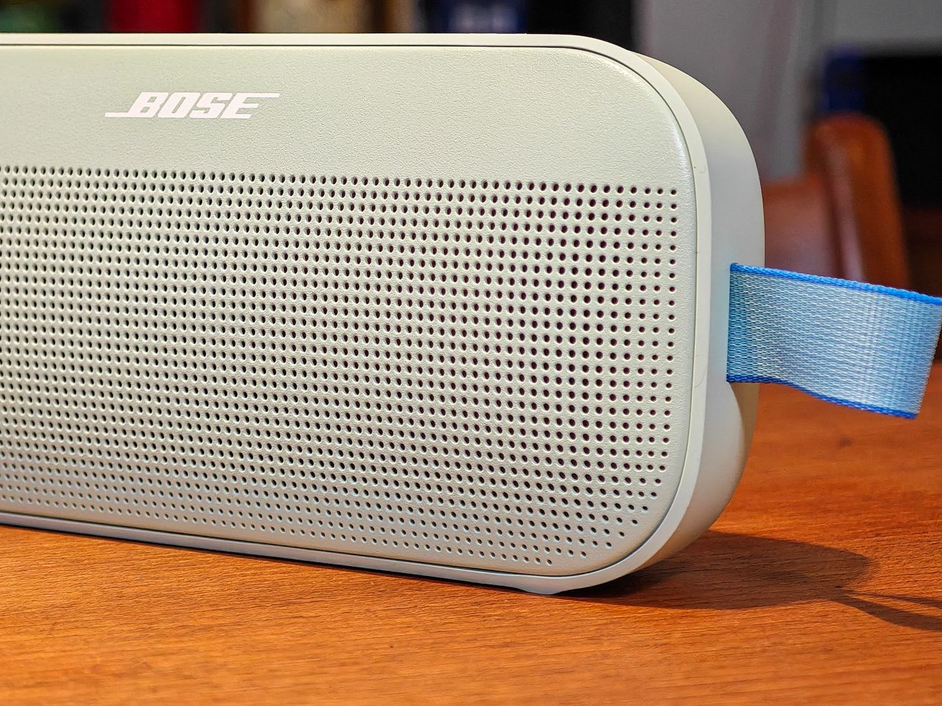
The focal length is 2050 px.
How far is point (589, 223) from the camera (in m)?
0.342
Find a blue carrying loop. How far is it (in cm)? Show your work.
Location: (833, 339)
Edges: (731, 316), (929, 359)
Span in pixels = sqrt((929 - 731)**2 + (359 - 316)**2) = 203 px
Real span ~ 3.4 cm
Distance from the camera = focal length * real span / span in pixels = 2050 * 3.4 / 203 = 34.3 cm
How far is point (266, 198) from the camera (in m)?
0.364
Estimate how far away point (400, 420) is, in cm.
35.7
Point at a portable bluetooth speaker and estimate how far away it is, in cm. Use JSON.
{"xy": [313, 298], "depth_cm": 35.9}
